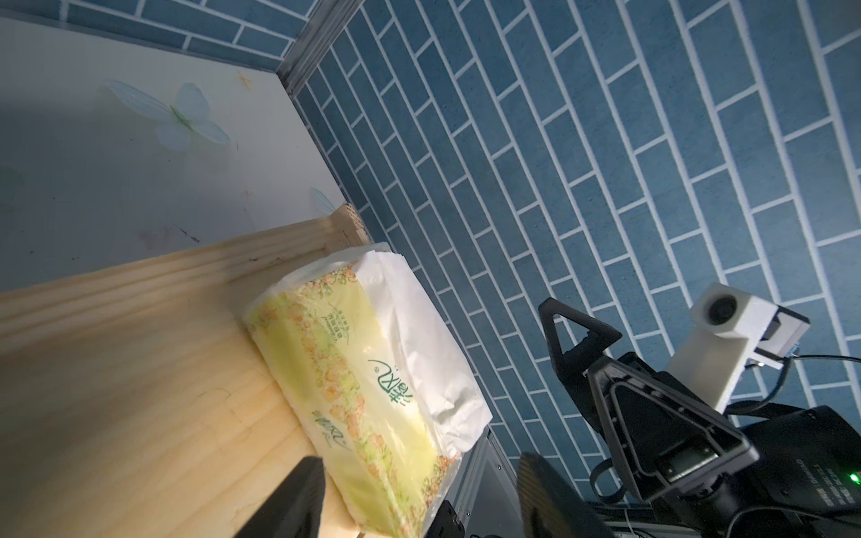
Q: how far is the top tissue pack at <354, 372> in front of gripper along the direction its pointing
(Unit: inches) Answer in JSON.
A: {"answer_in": 1.6}
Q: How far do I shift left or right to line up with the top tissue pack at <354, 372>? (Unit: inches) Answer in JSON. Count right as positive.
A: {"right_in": -1.2}
